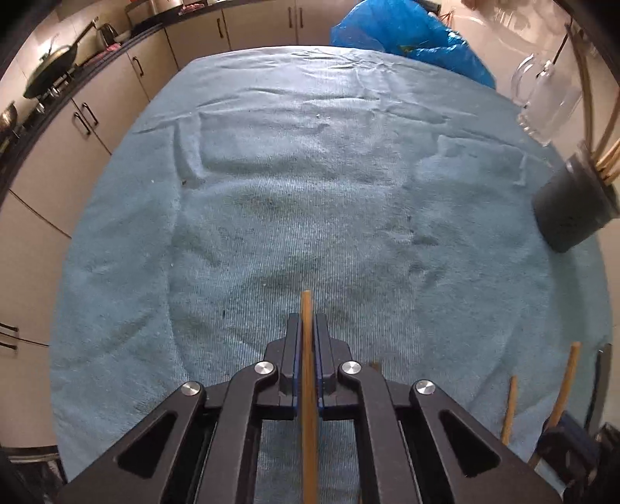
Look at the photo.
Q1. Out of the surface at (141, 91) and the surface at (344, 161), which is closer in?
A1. I'd say the surface at (344, 161).

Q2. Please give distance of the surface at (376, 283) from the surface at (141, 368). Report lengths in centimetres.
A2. It comes to 16.1 centimetres.

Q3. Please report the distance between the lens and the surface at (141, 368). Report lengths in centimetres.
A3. Maybe 11.5 centimetres.

